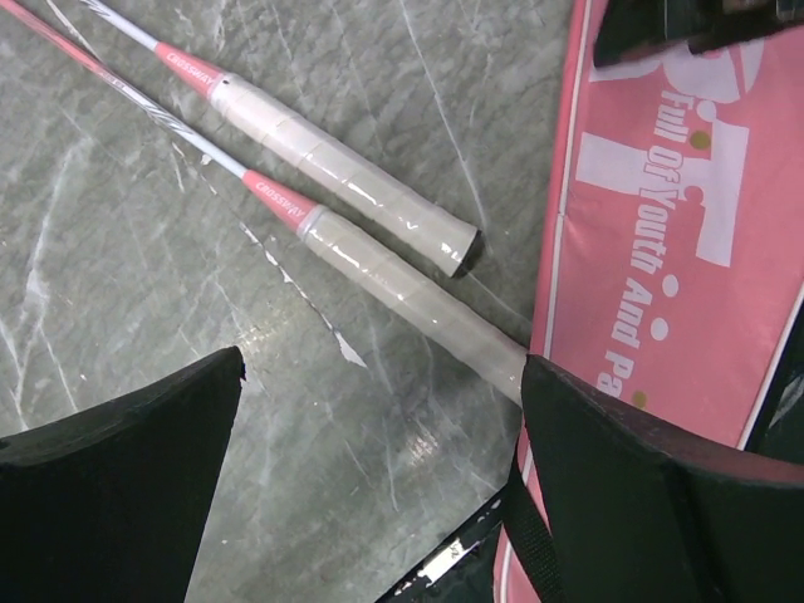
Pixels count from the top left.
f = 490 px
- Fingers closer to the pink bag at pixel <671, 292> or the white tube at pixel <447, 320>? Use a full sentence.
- When the white tube at pixel <447, 320> and the pink bag at pixel <671, 292> are compared by distance to the fingertips, the closer is the white tube.
